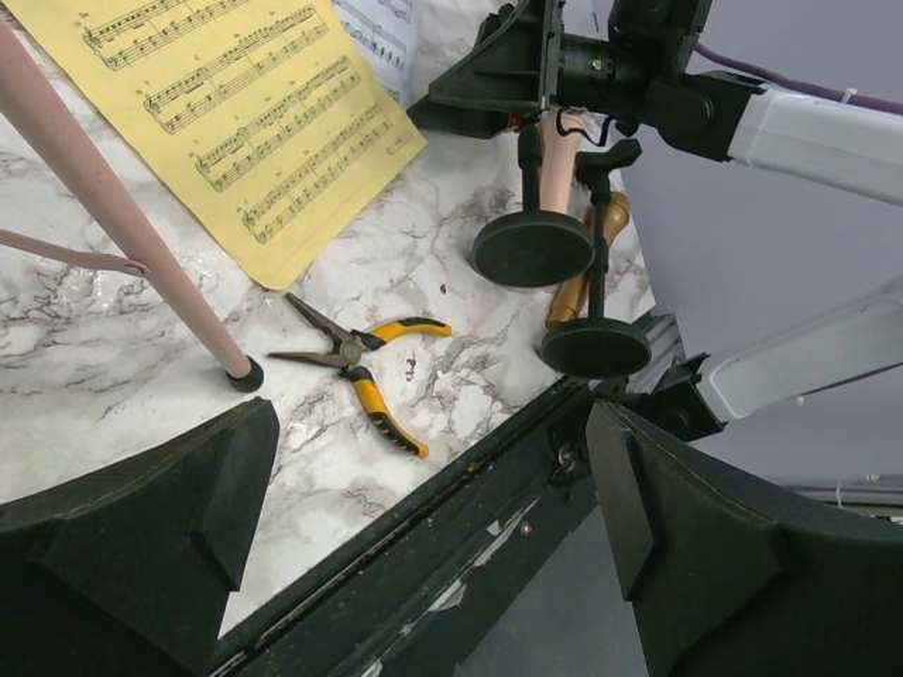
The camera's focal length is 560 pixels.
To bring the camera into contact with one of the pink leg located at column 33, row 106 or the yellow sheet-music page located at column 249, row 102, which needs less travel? the pink leg
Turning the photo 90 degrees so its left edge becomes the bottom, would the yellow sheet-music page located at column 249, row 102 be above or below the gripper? below
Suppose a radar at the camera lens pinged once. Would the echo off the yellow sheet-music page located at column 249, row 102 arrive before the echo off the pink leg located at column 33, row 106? no
